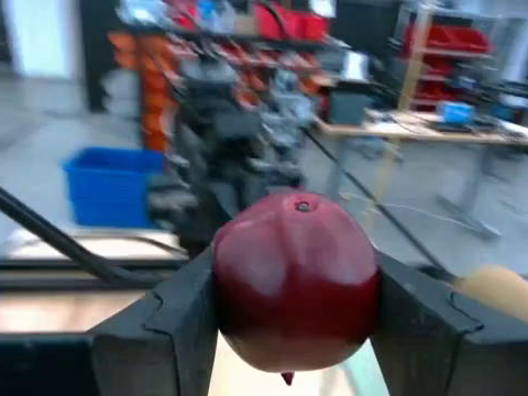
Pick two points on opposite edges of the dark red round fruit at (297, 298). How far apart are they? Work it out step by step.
True span ≈ 4.7 cm
Edges: (285, 191), (306, 370)
Apparent span = √((306 - 285)² + (370 - 191)²) = 180 px
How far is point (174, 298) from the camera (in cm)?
7.2
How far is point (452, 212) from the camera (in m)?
2.927
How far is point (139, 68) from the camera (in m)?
2.651
